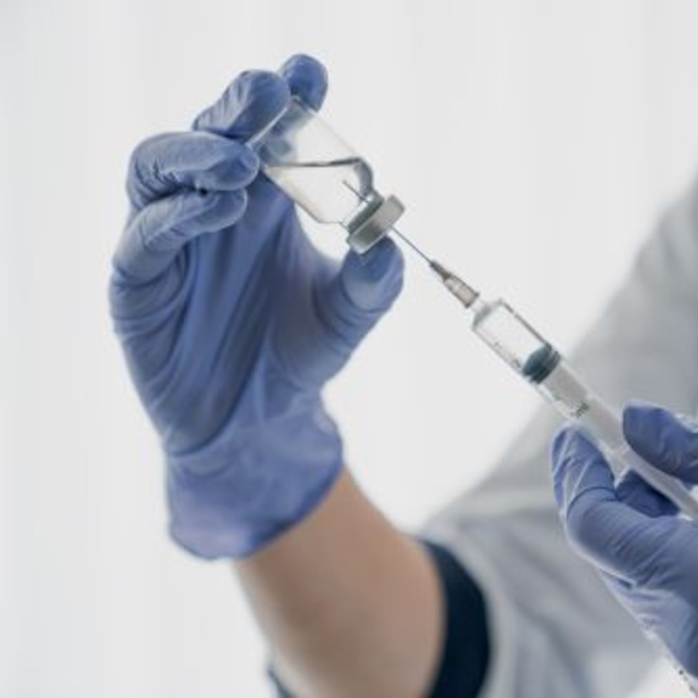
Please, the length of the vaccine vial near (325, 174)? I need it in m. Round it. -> 0.06m or so.
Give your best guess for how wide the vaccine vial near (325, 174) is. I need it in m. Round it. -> Somewhere near 0.03m.
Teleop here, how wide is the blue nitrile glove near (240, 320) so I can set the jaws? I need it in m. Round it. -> 0.11m, roughly.
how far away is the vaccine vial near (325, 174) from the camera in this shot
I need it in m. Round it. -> Approximately 0.90m.
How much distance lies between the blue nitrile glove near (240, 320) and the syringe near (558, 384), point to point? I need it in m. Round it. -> Straight line: 0.16m.
